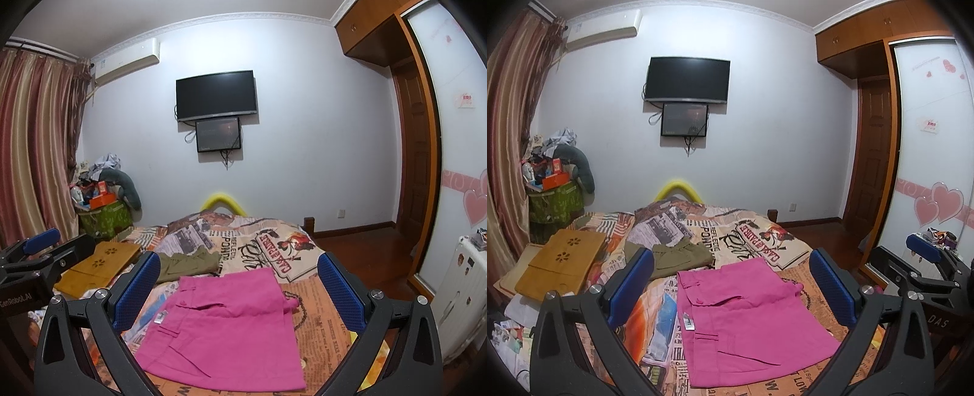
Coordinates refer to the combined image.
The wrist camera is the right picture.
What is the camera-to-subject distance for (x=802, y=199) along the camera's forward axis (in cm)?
211.6

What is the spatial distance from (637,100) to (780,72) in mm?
1434

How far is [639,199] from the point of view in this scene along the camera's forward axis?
64.19 inches

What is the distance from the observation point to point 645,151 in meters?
1.530

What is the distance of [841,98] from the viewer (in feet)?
6.048

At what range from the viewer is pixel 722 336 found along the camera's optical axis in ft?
0.965

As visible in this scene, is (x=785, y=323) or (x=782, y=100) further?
(x=782, y=100)

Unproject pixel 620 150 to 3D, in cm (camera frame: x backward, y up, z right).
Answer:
(-145.5, 42.3, -101.8)

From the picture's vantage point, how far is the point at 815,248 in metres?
1.746

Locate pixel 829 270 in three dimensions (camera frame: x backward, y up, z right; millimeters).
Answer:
(-85, -40, 53)

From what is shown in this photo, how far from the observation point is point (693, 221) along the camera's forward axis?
88.1 cm

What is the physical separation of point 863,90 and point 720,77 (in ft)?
6.101

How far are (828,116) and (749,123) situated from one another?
103.2cm

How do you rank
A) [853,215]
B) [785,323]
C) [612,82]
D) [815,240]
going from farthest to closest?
[853,215]
[815,240]
[612,82]
[785,323]

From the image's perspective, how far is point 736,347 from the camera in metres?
0.266

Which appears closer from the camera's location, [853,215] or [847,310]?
[847,310]

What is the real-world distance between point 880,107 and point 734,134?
1.799 m
